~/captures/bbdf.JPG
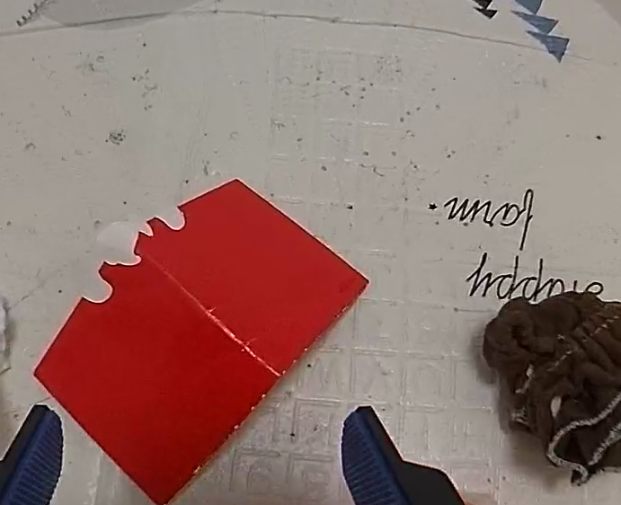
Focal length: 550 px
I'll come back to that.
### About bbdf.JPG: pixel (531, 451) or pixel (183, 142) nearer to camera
Pixel (531, 451).

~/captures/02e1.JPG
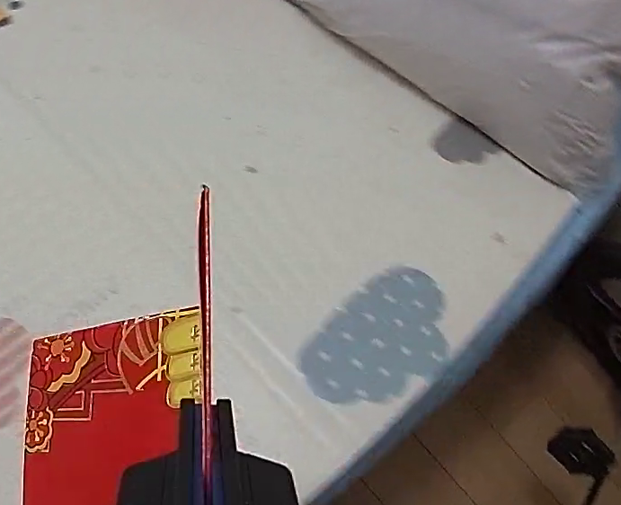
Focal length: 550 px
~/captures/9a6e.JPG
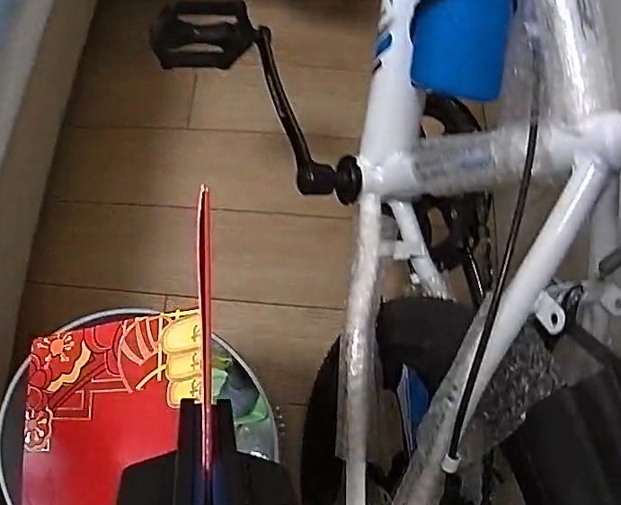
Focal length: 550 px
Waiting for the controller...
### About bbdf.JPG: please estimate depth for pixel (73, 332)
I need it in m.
Roughly 0.226 m.

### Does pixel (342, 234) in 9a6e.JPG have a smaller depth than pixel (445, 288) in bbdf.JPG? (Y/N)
N.

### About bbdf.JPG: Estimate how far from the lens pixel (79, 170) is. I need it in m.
Roughly 0.293 m.

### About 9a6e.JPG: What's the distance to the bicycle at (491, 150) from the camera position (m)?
Roughly 0.335 m.

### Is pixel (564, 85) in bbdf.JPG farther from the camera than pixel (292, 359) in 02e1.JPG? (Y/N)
N.

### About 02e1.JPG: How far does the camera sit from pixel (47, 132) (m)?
Roughly 0.605 m.

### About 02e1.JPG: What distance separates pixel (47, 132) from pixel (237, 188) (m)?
Roughly 0.253 m.

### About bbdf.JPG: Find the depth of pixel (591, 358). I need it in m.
Roughly 0.203 m.

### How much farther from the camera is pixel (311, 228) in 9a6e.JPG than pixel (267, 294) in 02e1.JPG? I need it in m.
0.229 m.

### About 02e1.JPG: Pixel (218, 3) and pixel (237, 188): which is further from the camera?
Pixel (218, 3).

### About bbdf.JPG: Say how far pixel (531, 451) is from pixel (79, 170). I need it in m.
Roughly 0.283 m.

